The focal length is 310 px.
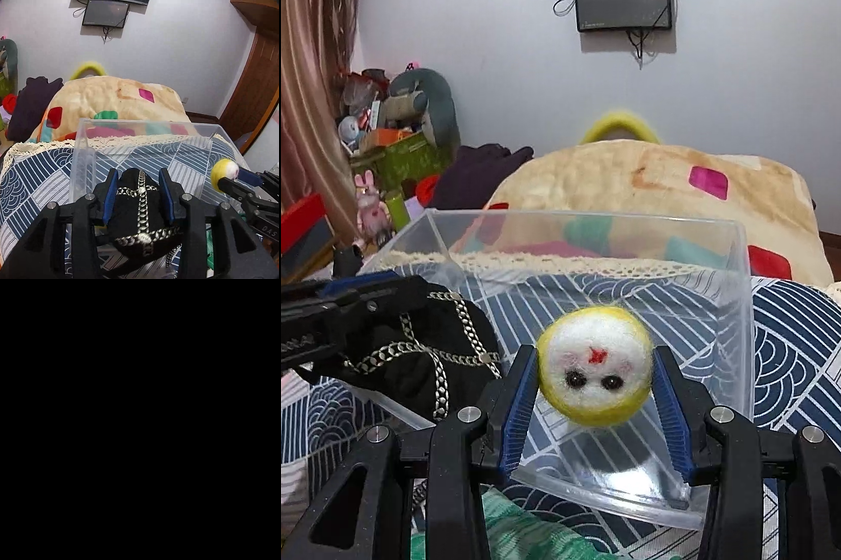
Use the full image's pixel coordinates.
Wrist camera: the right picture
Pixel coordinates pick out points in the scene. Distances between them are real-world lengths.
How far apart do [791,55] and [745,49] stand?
21.1cm

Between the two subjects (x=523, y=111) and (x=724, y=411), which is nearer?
(x=724, y=411)

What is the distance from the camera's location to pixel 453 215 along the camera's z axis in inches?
9.97

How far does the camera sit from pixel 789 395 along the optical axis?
0.421ft

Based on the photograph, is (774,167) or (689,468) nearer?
(689,468)

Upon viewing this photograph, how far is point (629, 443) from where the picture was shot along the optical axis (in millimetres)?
152

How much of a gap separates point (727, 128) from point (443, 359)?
4.739 feet

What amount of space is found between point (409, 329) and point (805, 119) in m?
1.564

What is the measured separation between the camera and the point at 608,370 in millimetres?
107

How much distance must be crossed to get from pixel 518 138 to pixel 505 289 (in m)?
1.473

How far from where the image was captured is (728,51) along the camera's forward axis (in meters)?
0.906

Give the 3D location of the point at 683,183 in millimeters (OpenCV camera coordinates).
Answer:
(238, -191, 567)

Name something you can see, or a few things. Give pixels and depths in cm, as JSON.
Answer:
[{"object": "pouch", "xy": [433, 349], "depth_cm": 15.3}]

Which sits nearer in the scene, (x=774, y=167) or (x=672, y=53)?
(x=774, y=167)

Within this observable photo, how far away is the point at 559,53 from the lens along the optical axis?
116.8 centimetres

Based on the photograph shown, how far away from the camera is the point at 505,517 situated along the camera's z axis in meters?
0.116

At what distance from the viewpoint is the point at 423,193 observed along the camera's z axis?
1.038m

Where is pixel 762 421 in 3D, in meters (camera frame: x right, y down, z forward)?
(0.104, 0.075, 0.129)
